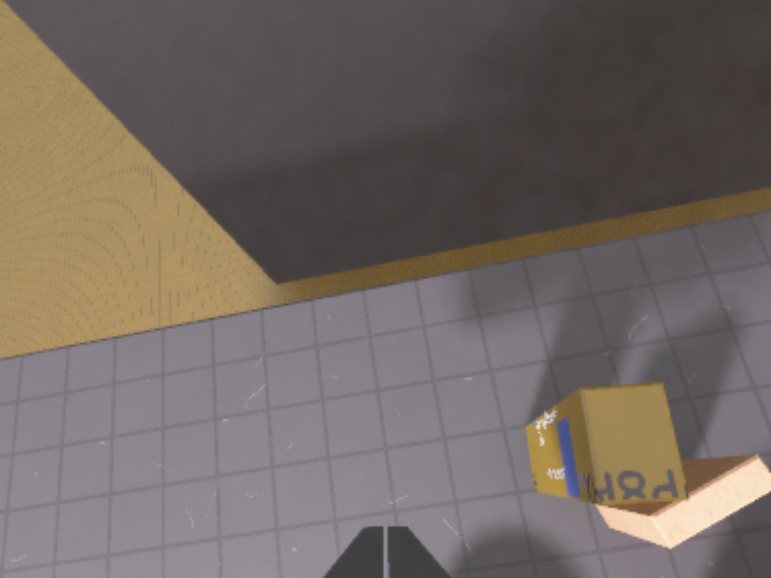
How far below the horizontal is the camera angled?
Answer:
67 deg
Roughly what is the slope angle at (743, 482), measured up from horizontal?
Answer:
1 deg
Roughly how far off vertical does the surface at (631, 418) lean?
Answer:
90 deg
